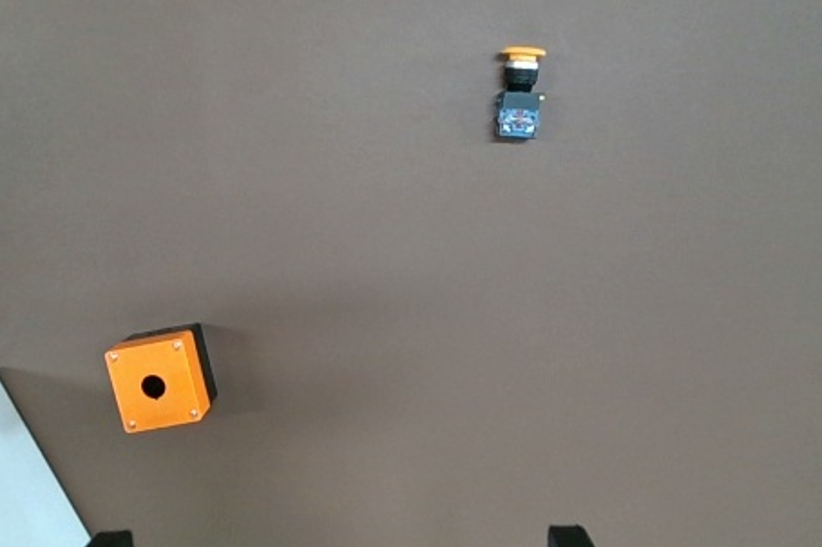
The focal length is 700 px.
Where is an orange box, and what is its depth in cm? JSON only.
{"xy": [160, 368], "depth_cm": 61.8}
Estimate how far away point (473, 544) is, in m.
0.716
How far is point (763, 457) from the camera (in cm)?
69.8
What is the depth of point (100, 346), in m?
0.679
